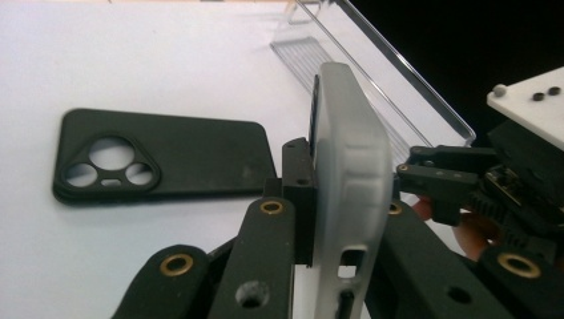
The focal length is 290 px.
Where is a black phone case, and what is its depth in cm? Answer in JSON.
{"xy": [206, 157], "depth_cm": 24.2}
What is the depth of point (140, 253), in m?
0.193
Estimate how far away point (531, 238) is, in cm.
14.4
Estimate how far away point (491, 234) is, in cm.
19.0
